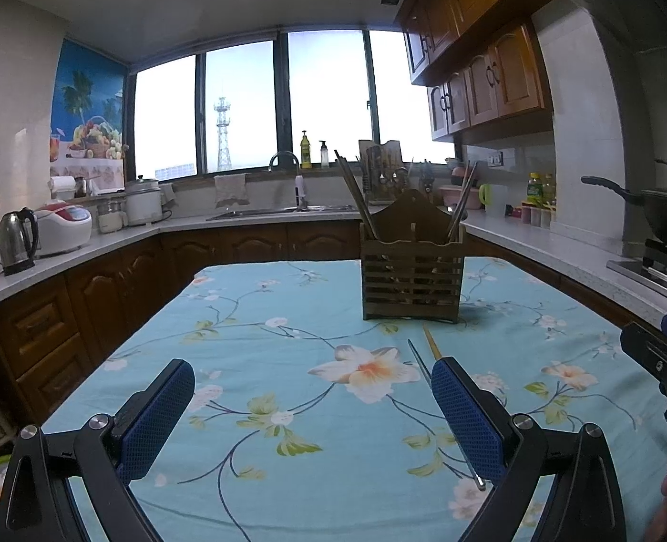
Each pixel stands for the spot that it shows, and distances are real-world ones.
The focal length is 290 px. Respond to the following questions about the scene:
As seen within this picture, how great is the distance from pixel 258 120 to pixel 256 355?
2.02 meters

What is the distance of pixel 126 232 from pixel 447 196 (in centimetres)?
189.1

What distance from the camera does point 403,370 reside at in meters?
0.30

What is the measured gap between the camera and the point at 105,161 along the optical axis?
1597mm

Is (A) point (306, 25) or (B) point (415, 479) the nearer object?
(B) point (415, 479)

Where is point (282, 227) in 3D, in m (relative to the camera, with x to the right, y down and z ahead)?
(-0.245, -0.213, 1.400)

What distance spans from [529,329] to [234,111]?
2223 millimetres

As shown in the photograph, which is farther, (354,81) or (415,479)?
(354,81)

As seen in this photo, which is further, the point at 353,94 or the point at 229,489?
the point at 353,94

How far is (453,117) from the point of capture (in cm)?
148.4

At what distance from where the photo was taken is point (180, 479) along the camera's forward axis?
0.505 ft

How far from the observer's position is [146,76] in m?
1.72

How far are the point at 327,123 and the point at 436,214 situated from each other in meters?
1.77

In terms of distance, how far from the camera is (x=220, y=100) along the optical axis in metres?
1.85

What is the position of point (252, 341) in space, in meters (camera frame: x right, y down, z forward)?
(-0.105, 0.092, 0.366)

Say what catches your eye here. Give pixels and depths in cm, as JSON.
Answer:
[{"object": "desk", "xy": [276, 511], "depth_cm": 14.1}]

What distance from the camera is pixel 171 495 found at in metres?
0.14

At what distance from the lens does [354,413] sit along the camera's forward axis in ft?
0.79
